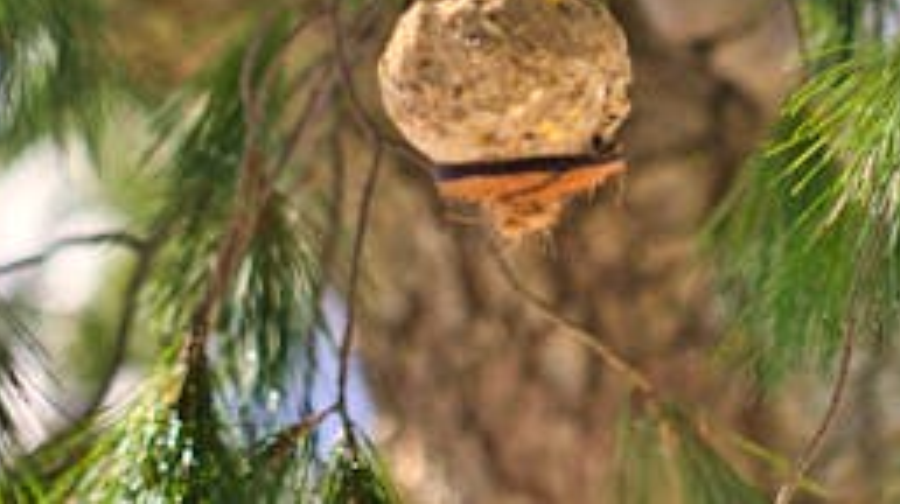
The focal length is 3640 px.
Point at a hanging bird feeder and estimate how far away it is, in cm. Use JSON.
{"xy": [513, 96], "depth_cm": 139.6}
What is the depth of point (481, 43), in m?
1.398
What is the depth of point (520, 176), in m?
1.404
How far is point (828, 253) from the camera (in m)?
1.423
